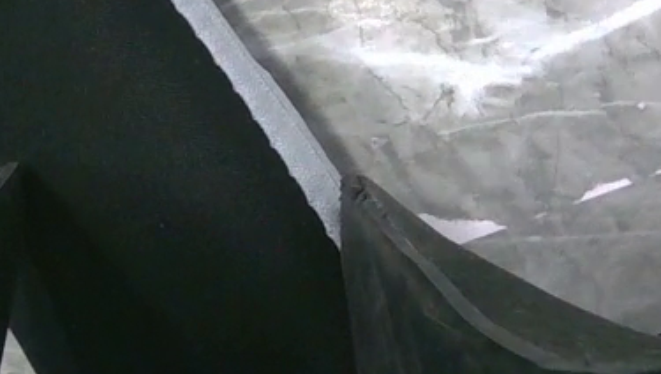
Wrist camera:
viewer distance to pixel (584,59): 18.2 cm
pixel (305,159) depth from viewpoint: 15.9 cm
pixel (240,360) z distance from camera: 15.3 cm
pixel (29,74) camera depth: 15.2 cm
